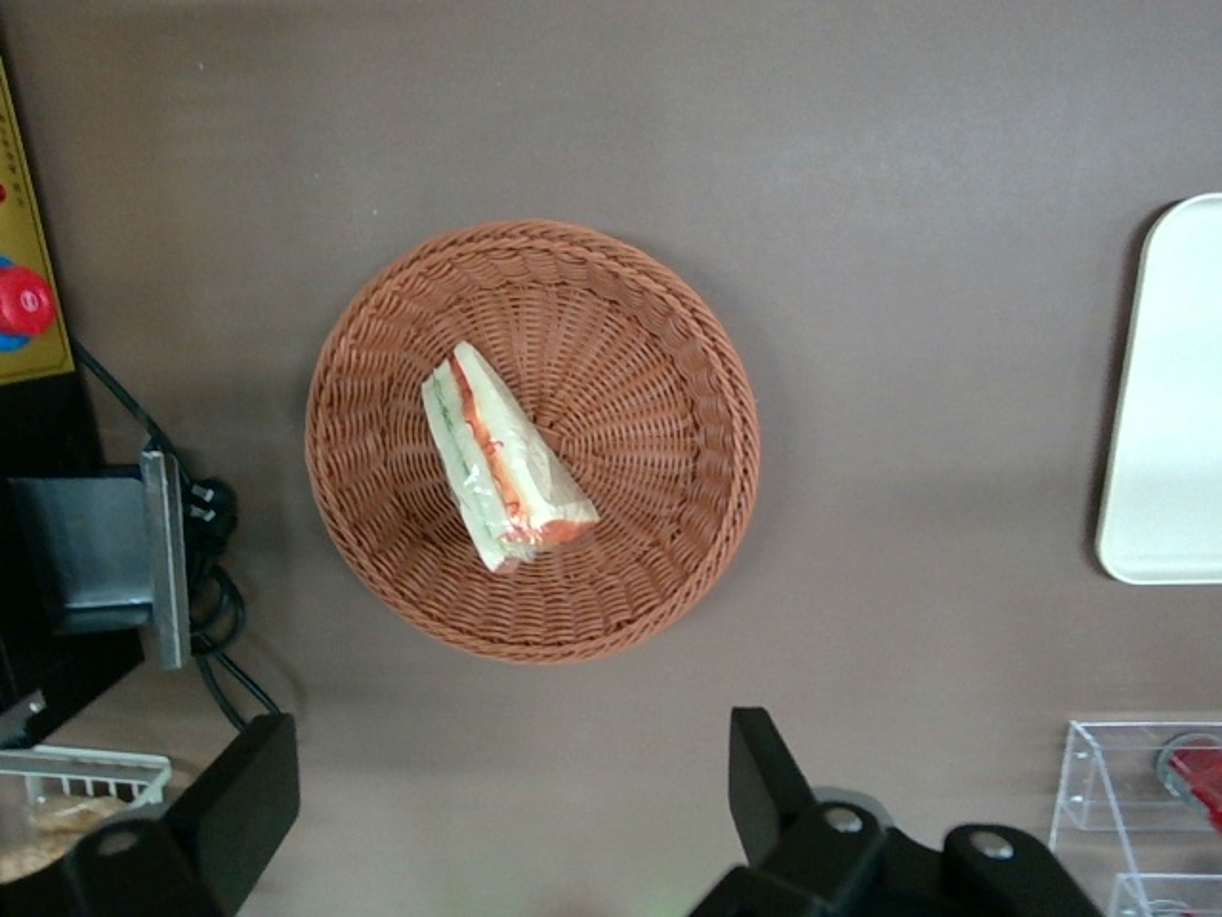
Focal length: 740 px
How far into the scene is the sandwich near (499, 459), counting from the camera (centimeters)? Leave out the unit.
43.2
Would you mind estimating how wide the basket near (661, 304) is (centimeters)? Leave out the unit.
29.0
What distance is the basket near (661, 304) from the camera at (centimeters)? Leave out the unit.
45.3
